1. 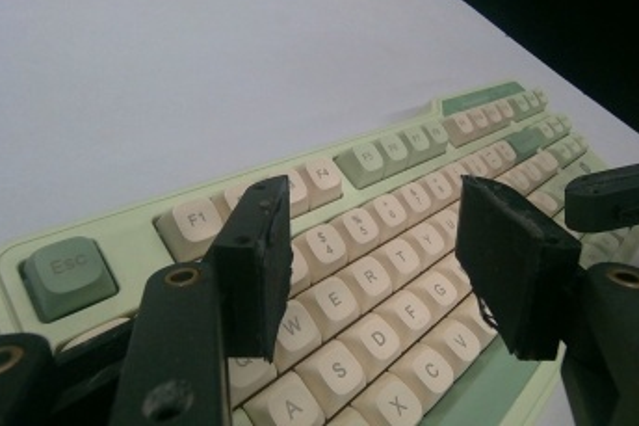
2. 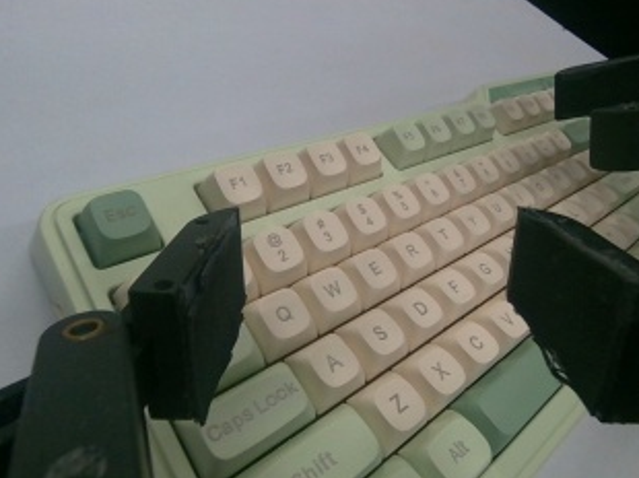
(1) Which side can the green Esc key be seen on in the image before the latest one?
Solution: left
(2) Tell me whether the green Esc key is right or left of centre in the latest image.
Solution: left
